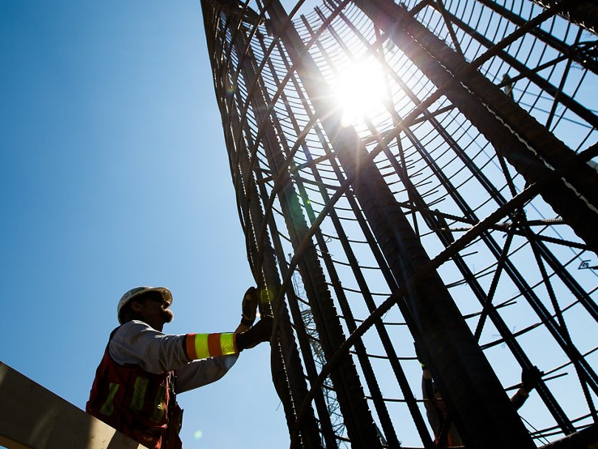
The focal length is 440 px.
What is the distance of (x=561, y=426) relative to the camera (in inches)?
168

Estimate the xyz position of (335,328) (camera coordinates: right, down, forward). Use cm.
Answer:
(32, 90, 372)

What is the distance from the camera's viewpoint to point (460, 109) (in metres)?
3.96

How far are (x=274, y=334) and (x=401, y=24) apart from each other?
3258mm

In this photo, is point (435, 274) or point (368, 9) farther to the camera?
point (368, 9)

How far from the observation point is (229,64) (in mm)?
6724

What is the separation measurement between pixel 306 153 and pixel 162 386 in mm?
3526

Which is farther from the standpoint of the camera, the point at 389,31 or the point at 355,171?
the point at 389,31

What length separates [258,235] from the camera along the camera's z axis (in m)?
5.22

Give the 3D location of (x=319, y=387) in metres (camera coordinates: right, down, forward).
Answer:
(0.17, 1.29, 3.38)

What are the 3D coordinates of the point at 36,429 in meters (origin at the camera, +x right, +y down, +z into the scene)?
(-1.19, 0.93, 1.96)

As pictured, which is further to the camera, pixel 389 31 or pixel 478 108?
pixel 389 31

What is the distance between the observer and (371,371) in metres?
3.38

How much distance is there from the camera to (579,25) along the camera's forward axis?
192 inches

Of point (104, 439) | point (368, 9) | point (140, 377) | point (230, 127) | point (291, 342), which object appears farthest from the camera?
point (230, 127)

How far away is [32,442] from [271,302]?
301 cm

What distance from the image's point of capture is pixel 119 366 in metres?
3.56

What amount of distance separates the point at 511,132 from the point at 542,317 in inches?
163

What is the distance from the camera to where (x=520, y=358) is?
6.33 metres

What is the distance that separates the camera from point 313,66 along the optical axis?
5459 millimetres

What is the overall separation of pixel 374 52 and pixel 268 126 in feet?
5.56

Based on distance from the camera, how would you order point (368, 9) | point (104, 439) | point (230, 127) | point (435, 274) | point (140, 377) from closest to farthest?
point (104, 439) < point (435, 274) < point (140, 377) < point (368, 9) < point (230, 127)

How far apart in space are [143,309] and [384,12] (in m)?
4.26
